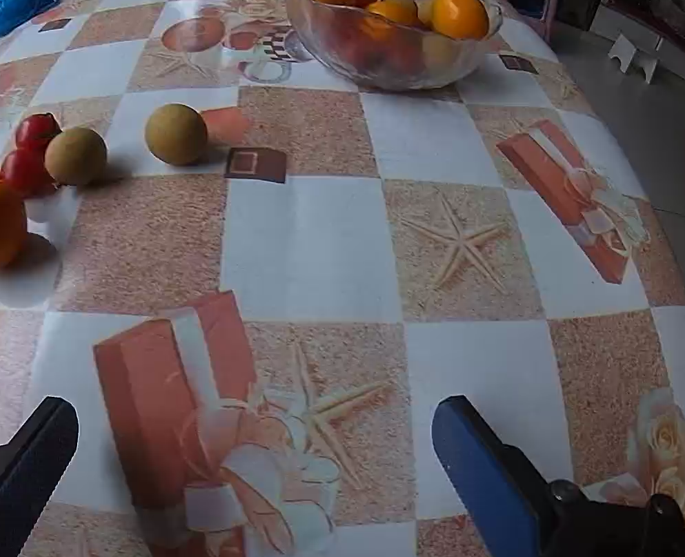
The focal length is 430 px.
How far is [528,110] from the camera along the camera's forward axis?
8.86 inches

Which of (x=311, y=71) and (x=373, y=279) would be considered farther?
(x=311, y=71)

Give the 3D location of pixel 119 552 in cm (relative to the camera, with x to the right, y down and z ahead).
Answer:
(-6.1, 8.2, 9.2)

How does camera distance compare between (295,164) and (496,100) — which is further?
(496,100)

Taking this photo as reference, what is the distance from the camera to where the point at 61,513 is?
93 mm

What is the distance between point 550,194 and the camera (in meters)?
0.19

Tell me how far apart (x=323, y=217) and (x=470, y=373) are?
0.264ft

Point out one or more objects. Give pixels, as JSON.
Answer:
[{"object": "glass bowl", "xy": [389, 67]}]

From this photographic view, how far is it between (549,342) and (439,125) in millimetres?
119

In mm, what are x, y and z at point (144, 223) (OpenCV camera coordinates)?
(-76, -22, 150)

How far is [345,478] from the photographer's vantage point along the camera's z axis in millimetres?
118

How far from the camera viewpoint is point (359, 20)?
0.548 feet

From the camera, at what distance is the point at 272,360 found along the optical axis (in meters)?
0.13

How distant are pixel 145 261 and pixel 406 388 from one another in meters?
0.10

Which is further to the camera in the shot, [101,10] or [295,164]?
[101,10]

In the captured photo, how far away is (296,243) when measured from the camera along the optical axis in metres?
0.16

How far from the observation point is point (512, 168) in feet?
0.65

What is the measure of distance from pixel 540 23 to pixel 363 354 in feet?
5.92
